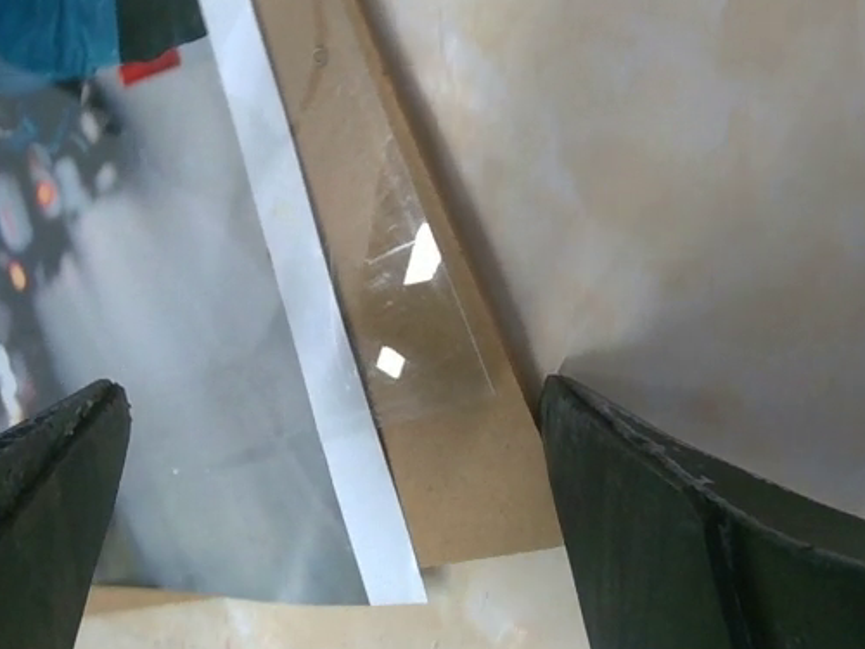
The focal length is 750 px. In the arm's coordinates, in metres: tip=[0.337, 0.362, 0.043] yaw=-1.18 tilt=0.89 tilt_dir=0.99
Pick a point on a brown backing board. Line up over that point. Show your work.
Brown backing board: pixel (464, 450)
Where the gripper would land: (396, 369)
Gap right in the image ≈ 0.017 m
Gap up in the image ≈ -0.017 m
Image right, in the arm's axes = (cos(yaw), sin(yaw)) = (cos(-1.18), sin(-1.18)) = (0.381, -0.925)
Image up, in the arm's axes = (-sin(yaw), cos(yaw)) = (0.925, 0.381)
Move = gap right × image right + gap up × image up = 0.017 × (0.381, -0.925) + (-0.017) × (0.925, 0.381) = (-0.009, -0.022) m
Goal = tip + move = (0.337, 0.362) + (-0.009, -0.022) = (0.328, 0.340) m
Length of the move = √((-0.009)² + (-0.022)²) = 0.024 m
Lined up before moving (within 0.02 m)? 0.024 ≥ 0.02, so no
